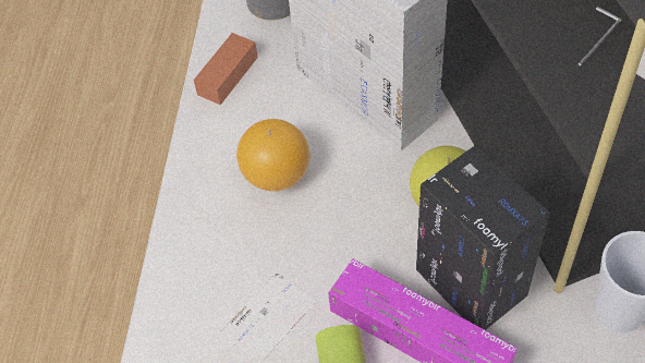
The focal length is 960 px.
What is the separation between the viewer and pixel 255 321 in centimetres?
96.8

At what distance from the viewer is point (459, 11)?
3.839 feet

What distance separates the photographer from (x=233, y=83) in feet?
3.71

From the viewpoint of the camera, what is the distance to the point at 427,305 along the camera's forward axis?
92.0 cm

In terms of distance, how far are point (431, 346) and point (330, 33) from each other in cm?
34.9

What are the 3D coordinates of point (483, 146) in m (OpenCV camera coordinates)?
(0.177, -0.039, 1.057)

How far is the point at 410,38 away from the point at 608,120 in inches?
10.08

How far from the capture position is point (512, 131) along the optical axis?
1067 millimetres

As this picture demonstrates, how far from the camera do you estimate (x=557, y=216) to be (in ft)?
3.29

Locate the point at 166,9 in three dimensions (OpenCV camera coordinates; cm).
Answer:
(-35.2, -38.8, 220.3)

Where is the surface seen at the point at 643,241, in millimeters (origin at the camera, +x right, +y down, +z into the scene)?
(302, 57, 894)

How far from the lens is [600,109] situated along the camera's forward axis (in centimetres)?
84.0

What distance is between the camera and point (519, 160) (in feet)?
3.43

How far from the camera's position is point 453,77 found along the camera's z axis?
1113 mm

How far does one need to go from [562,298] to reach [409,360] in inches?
6.69
